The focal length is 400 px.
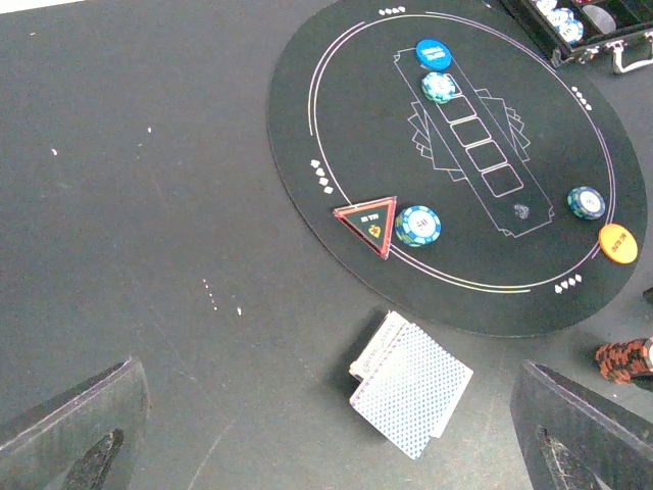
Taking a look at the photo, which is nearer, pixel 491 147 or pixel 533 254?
pixel 533 254

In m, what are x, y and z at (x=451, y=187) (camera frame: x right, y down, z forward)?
(0.138, -0.067, 0.444)

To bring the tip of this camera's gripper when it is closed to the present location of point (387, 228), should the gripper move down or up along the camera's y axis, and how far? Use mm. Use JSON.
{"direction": "up", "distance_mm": 53}

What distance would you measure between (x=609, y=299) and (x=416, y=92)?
1.055 feet

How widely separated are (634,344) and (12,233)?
56.2 centimetres

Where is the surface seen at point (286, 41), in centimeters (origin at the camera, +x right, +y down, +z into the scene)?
(-4.9, -24.7, 47.5)

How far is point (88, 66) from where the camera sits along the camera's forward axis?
0.406 meters

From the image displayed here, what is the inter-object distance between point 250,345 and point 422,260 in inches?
7.33

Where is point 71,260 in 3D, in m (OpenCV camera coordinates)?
(-0.215, 0.011, 0.334)

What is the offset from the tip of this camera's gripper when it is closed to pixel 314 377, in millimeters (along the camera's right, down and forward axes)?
(-11, 77, 245)

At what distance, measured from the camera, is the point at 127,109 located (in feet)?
1.303

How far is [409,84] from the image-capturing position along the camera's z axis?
489mm

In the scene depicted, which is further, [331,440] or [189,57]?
[189,57]

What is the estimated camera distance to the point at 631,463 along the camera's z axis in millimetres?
61

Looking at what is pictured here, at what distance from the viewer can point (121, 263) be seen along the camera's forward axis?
1.122 feet

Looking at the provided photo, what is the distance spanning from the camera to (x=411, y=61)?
0.504 metres

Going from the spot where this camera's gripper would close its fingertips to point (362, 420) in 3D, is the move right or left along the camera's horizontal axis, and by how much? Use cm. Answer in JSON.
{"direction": "right", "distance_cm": 2.9}

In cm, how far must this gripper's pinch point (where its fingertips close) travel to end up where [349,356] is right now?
26.6

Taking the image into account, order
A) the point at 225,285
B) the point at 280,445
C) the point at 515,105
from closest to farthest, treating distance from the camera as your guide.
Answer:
the point at 280,445, the point at 225,285, the point at 515,105

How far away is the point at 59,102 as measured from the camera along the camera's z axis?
0.385 metres

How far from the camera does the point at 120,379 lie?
84 mm

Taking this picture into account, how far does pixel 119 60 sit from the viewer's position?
41.7 centimetres

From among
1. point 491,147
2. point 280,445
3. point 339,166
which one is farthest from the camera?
point 491,147

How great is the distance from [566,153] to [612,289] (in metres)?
0.177

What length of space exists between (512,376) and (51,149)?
1.579 feet

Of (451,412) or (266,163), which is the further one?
(266,163)

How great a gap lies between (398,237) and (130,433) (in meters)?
0.341
